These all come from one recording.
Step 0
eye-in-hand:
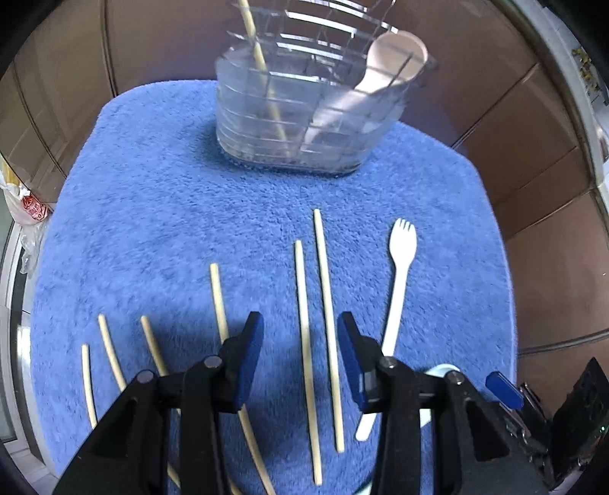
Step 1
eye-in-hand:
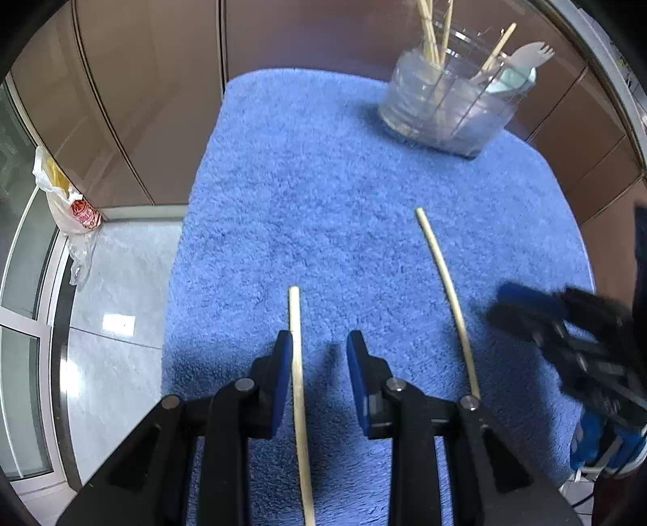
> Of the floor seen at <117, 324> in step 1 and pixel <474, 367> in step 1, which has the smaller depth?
pixel <474, 367> in step 1
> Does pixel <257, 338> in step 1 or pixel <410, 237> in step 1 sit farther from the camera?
pixel <410, 237> in step 1
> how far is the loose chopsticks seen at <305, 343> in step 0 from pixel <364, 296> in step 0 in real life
approx. 0.061 m
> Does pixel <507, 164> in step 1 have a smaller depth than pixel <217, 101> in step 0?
no
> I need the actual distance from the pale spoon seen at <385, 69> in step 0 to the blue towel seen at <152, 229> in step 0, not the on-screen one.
approx. 0.191 m
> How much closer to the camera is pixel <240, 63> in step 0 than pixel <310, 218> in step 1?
0.075 m
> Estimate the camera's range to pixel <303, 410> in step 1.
approx. 0.126 m
